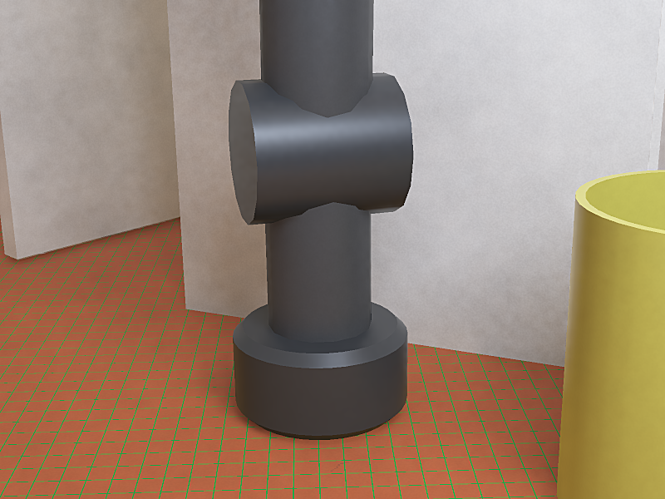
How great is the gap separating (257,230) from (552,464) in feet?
0.609

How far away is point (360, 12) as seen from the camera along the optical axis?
0.339 meters

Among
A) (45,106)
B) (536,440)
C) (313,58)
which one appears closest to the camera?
(313,58)

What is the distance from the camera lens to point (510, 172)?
0.415 meters

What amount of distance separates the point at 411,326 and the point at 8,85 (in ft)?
0.868

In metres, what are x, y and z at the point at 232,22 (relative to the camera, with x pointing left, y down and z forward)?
(0.045, -0.102, 0.447)

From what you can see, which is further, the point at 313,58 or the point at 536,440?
the point at 536,440

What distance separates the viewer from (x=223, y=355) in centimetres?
44.7

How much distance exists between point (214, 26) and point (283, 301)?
0.148 metres

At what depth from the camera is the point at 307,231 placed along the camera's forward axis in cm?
35.8

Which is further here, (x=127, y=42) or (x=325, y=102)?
(x=127, y=42)

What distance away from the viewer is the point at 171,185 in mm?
644

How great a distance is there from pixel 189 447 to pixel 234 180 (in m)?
0.101

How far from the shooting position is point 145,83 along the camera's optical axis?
2.013ft

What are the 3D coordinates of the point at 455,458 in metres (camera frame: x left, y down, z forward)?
(-0.044, 0.075, 0.357)

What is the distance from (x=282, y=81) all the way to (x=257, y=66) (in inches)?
4.26

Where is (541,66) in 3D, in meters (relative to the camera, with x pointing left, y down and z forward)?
(-0.083, -0.073, 0.398)

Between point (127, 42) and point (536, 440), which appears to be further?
point (127, 42)

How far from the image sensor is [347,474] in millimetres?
348

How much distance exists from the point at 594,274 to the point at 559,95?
130 mm

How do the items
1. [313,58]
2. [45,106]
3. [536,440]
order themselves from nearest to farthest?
[313,58]
[536,440]
[45,106]

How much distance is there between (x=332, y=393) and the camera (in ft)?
1.187

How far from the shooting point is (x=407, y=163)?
0.353 metres
